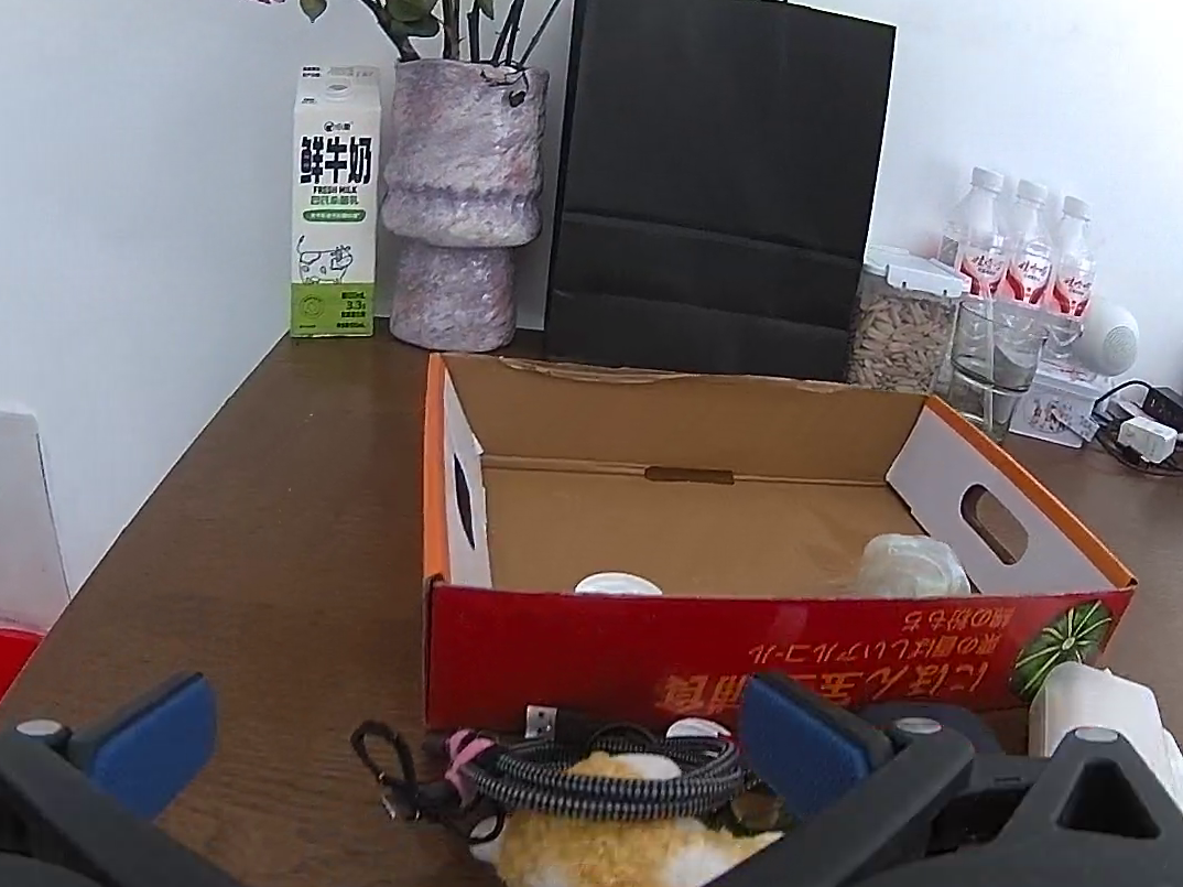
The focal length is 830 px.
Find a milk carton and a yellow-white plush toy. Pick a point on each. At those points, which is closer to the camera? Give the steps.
Milk carton: pixel (335, 207), depth: about 65.1 cm
Yellow-white plush toy: pixel (619, 841), depth: about 20.7 cm
Depths: 20.7 < 65.1
Answer: yellow-white plush toy
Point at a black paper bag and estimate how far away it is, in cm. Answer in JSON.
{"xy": [718, 180], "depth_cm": 60.6}
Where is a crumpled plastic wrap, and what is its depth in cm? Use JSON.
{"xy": [911, 568], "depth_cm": 32.7}
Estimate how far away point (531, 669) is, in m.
0.288
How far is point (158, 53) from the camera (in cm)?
68.1
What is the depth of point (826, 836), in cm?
7.0
